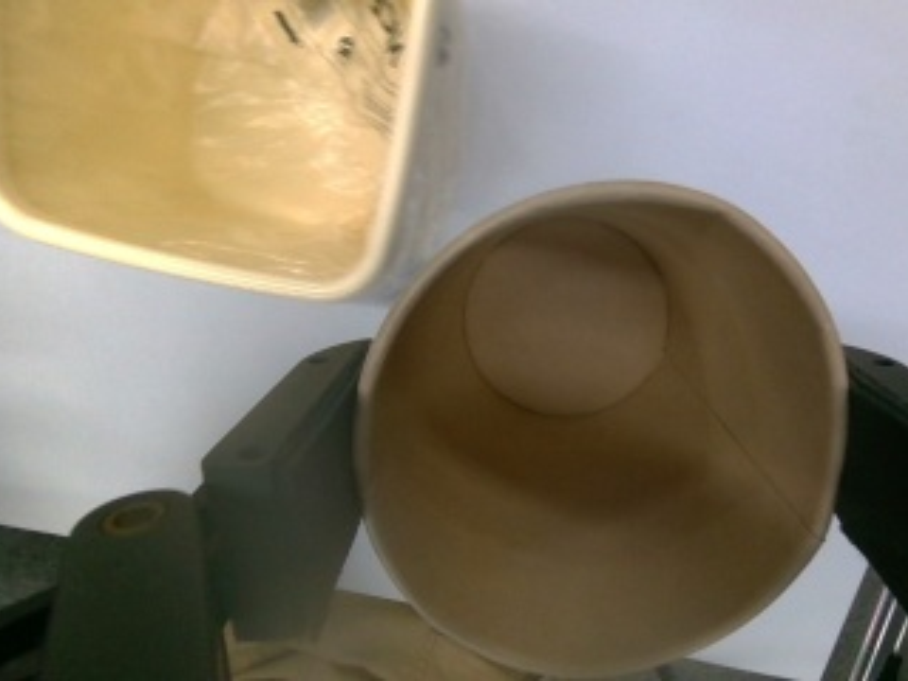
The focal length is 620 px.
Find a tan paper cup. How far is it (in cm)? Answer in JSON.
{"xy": [600, 418], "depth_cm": 15.4}
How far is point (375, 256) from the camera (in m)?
0.231
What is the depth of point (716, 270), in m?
0.096
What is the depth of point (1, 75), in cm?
22.4
